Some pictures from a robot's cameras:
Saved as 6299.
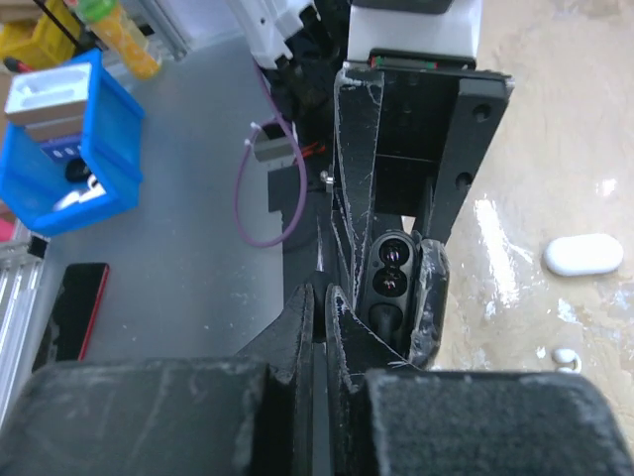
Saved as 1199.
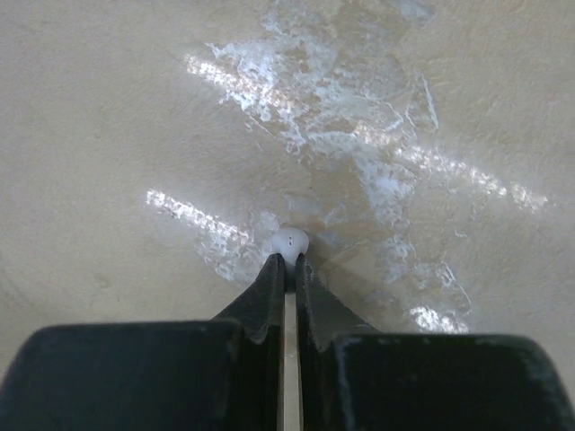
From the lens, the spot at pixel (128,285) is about 7.0 inches away.
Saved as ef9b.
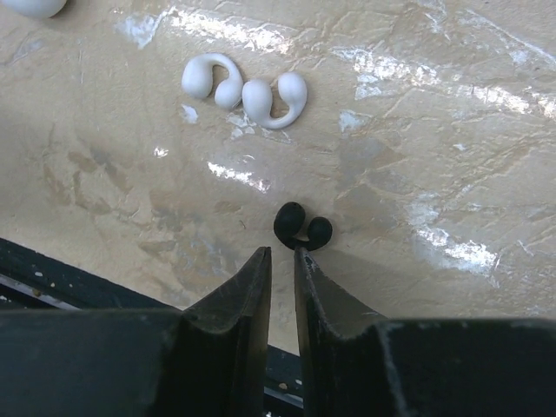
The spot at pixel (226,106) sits 6.0 inches from the camera.
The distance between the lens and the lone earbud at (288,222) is 6.1 inches.
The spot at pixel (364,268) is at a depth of 6.4 inches.
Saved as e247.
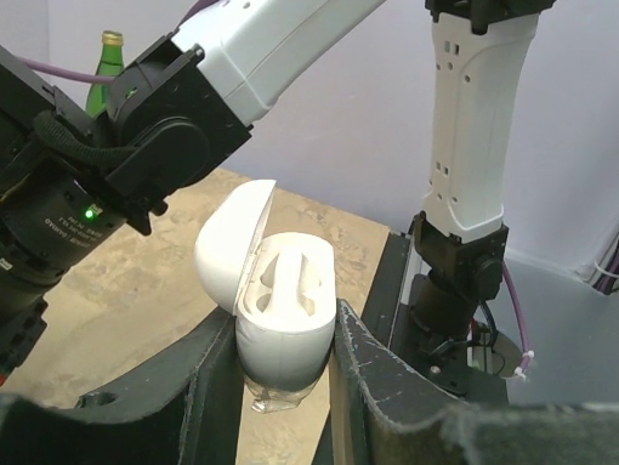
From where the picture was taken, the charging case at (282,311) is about 4.3 inches away.
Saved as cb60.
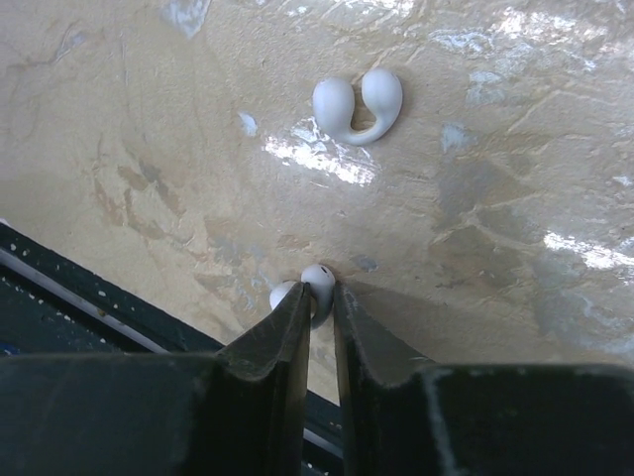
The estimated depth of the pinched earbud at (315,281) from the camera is 5.9 inches.
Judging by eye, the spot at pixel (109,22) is 6.4 inches from the camera.
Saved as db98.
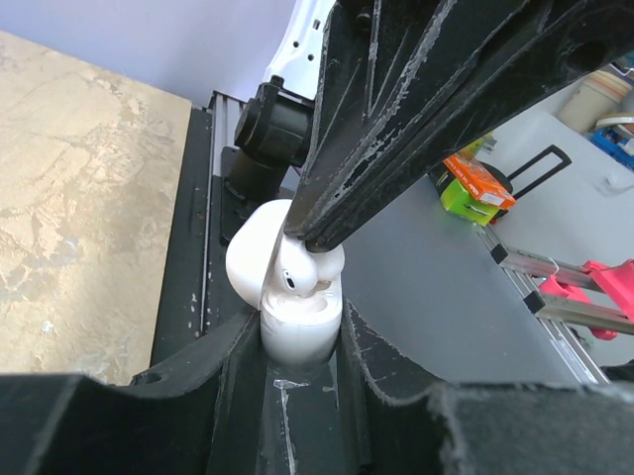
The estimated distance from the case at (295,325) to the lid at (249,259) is 0.9 inches.
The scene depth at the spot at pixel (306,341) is 4.2 inches.
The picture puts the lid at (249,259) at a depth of 4.2 inches.
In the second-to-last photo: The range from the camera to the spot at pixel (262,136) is 5.8 inches.
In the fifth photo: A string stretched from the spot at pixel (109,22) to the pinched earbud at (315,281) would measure 5.5 inches.
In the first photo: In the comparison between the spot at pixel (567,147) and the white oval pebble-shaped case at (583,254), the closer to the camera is the white oval pebble-shaped case at (583,254).
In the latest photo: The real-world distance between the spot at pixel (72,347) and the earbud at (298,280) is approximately 9.5 inches.
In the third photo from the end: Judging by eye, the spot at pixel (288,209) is 28.9 inches from the camera.
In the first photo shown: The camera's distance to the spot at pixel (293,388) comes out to 1.8 inches.
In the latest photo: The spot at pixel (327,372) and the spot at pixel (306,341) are 9.9 inches apart.
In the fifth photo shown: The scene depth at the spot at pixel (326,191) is 5.7 inches.
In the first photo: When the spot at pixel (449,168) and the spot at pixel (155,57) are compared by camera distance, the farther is the spot at pixel (155,57).
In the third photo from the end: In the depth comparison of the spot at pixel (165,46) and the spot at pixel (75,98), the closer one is the spot at pixel (165,46).
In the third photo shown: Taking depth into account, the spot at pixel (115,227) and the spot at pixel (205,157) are 2.8 inches apart.
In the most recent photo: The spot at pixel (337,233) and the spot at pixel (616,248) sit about 91.3 inches from each other.
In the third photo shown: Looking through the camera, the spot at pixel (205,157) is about 6.7 inches away.
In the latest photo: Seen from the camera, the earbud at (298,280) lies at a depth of 4.2 inches.
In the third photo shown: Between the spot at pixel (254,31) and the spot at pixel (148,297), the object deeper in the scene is the spot at pixel (148,297).
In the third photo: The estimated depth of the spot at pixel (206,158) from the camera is 6.7 inches.
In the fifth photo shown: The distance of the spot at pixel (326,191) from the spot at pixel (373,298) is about 1.8 inches.
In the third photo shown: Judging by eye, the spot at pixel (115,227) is 7.6 inches from the camera.
